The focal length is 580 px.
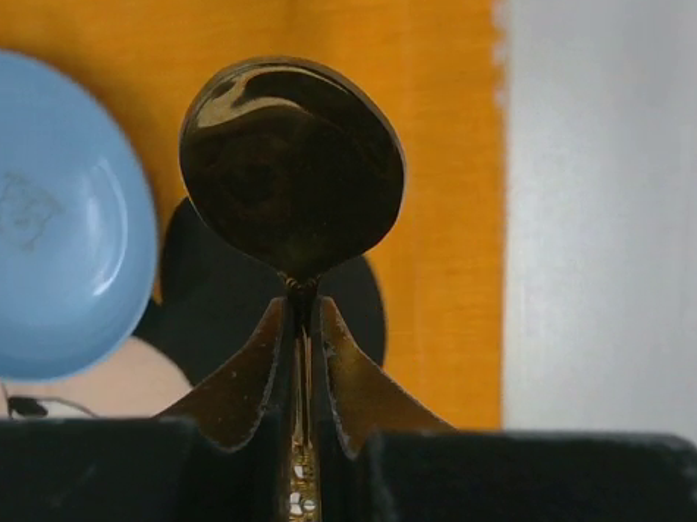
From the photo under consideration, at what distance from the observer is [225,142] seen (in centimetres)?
11.8

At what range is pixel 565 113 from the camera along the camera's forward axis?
302 mm

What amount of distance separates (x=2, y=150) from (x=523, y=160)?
0.996 ft

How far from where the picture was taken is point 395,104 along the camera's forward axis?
12.09 inches

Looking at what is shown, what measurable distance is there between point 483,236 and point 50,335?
0.275 meters

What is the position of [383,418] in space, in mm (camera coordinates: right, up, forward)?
(5, -21, 78)

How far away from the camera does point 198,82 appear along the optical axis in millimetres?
315

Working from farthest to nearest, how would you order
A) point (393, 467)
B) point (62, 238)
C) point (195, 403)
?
point (62, 238), point (195, 403), point (393, 467)

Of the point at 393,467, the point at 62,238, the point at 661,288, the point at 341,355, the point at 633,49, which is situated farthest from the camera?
the point at 62,238

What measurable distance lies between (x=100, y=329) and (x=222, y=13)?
200 mm

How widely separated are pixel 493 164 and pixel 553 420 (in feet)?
0.509

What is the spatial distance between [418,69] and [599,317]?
17.0cm

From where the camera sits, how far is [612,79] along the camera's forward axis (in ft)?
0.971

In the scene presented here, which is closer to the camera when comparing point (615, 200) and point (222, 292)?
point (615, 200)

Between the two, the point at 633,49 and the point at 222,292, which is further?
the point at 222,292

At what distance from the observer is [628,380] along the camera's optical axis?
33.6 cm

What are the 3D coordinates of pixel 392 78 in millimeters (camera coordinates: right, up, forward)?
(23, 98, 304)

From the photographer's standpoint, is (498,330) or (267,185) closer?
(267,185)

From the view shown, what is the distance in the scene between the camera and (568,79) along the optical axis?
29.8cm

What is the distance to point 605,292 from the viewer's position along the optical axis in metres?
0.324

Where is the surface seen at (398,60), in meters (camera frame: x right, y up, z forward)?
(0.026, 0.106, 0.301)

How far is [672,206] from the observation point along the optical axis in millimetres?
309

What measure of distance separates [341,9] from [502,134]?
10.8 centimetres
